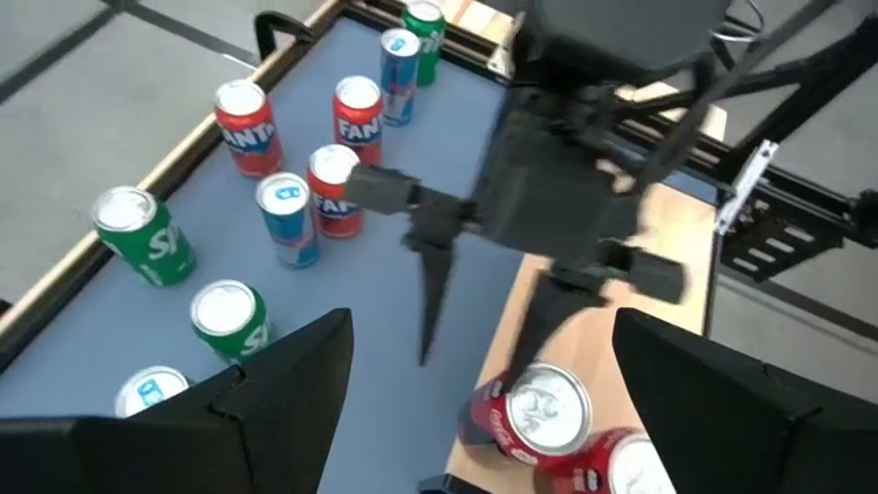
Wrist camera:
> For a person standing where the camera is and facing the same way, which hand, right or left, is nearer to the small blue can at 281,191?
Left
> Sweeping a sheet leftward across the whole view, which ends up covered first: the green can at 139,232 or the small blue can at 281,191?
The small blue can
